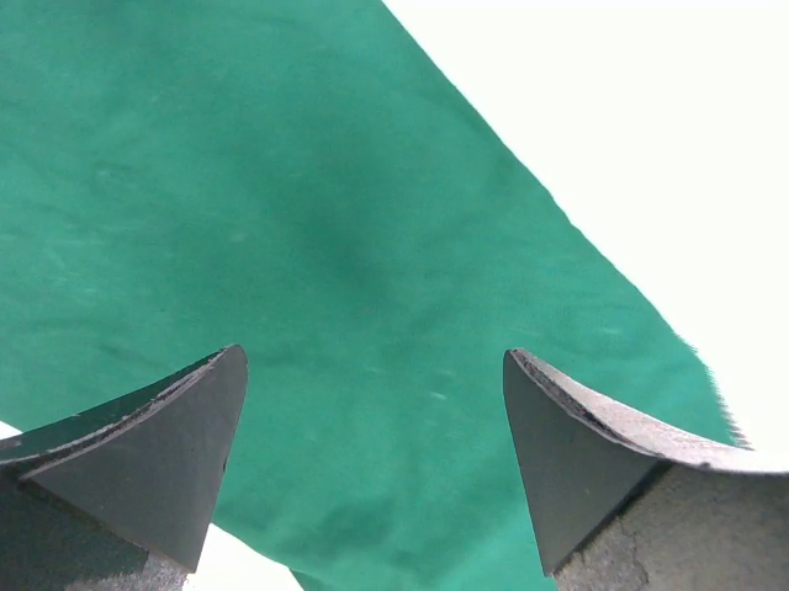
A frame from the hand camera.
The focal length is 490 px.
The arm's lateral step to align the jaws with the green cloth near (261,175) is 6.4 centimeters left.
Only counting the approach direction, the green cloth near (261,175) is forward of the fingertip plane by 12.6 centimeters.
